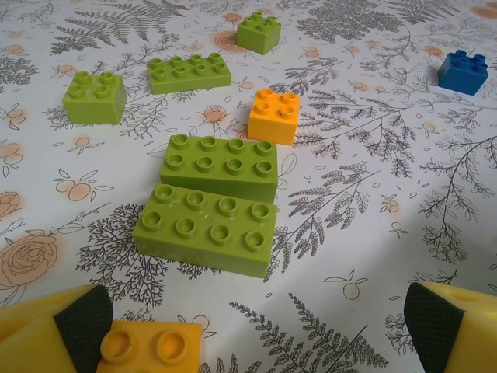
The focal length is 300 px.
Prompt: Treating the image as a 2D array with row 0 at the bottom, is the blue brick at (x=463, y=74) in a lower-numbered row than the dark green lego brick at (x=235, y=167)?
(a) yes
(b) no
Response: b

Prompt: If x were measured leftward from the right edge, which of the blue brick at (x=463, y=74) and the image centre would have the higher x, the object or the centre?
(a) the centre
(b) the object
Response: a

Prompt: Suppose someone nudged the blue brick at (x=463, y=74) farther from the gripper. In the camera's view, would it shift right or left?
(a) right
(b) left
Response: a

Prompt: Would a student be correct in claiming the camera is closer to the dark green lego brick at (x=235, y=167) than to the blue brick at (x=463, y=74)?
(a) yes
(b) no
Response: a

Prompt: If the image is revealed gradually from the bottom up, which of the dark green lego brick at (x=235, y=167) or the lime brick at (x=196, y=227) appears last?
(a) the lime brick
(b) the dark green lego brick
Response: b

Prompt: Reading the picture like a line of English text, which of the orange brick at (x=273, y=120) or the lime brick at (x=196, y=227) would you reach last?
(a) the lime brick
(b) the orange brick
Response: b

